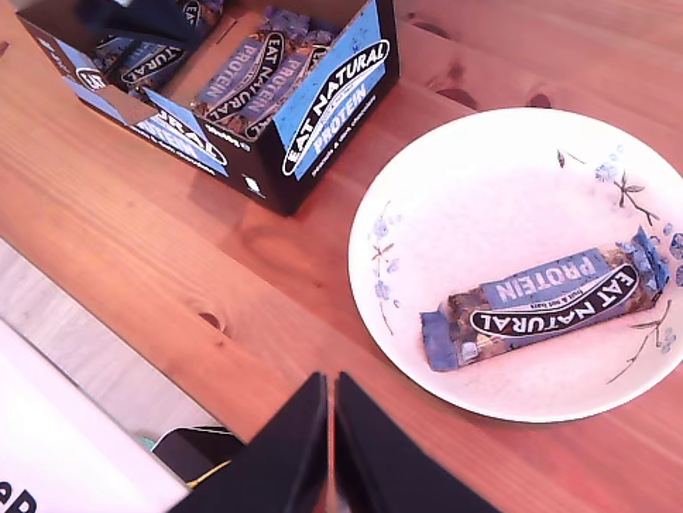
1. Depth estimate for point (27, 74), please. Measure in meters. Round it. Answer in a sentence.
The estimated depth of point (27, 74) from the camera is 0.55 m.
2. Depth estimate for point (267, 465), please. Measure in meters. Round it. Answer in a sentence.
The estimated depth of point (267, 465) from the camera is 0.09 m.
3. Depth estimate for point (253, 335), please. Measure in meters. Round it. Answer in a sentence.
The estimated depth of point (253, 335) from the camera is 0.40 m.
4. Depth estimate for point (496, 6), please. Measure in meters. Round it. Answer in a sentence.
The estimated depth of point (496, 6) from the camera is 0.49 m.
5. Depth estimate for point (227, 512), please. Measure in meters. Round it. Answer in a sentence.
The estimated depth of point (227, 512) from the camera is 0.08 m.
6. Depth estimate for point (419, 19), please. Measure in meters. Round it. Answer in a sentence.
The estimated depth of point (419, 19) from the camera is 0.50 m.
